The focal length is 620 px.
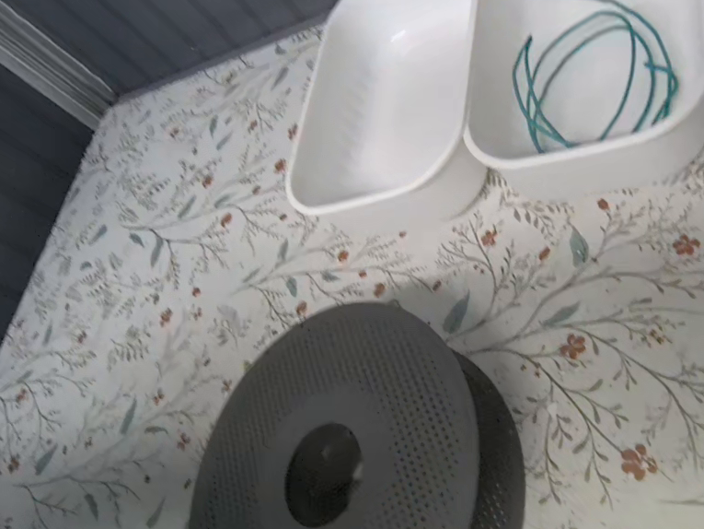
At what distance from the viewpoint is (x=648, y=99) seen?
40.9 centimetres

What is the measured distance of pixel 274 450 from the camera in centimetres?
39.2

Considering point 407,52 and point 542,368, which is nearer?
point 542,368

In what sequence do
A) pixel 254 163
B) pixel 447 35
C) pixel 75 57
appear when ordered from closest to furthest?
1. pixel 447 35
2. pixel 254 163
3. pixel 75 57

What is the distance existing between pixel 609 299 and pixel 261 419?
231mm

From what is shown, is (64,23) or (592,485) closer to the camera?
(592,485)

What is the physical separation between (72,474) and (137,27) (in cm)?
53.3

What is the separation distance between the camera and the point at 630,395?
336mm

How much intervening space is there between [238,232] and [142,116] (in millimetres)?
325

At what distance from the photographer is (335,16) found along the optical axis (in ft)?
1.906

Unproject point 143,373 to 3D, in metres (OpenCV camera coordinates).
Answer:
(-0.187, 0.095, 0.620)

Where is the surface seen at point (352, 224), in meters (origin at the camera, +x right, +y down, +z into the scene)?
(0.005, -0.029, 0.486)

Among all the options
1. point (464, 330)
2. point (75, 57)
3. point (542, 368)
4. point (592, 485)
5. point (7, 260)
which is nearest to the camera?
point (592, 485)

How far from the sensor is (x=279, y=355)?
42.4 centimetres

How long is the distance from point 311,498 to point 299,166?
0.248 m

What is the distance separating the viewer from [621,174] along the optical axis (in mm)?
368

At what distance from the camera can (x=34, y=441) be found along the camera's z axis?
675mm

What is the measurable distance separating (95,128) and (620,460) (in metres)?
0.901

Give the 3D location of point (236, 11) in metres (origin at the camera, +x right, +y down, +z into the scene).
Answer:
(-0.134, -0.294, 0.799)

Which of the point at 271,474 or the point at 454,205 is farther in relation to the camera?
the point at 454,205

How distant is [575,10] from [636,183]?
0.182 m

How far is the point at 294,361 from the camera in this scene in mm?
414

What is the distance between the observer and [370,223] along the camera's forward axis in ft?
1.564
